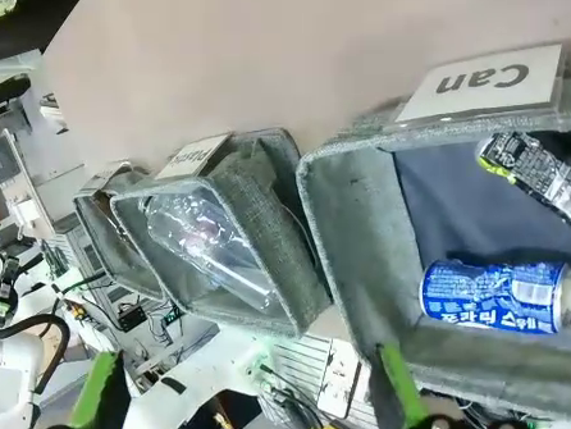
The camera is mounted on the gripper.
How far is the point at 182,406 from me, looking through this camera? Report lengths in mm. Roughly 940 millimeters from the viewpoint.
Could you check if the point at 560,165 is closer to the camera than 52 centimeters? yes
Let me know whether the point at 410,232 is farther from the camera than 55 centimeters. no
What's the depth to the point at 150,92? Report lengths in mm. Close to 645 millimeters.
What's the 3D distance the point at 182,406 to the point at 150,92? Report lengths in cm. Just about 67.5 centimeters.
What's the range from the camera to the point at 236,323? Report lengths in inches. I'd estimate 24.3 inches.
